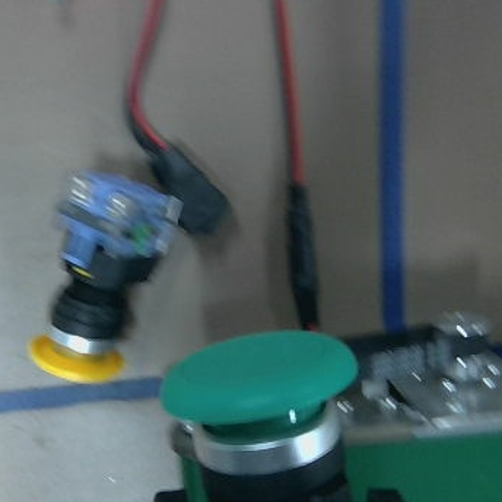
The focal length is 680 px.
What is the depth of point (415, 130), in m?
0.277
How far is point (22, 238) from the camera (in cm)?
28.1
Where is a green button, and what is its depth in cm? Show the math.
Pixel: (263, 375)
Opposite edges: (163, 396), (353, 358)
Span in pixels = √((353 - 163)² + (396 - 358)²) = 194 px
Actual span ≈ 3.7 cm
Depth = focal length · actual span / span in pixels = 680 · 3.7 / 194 = 13.0 cm
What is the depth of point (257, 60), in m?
0.268
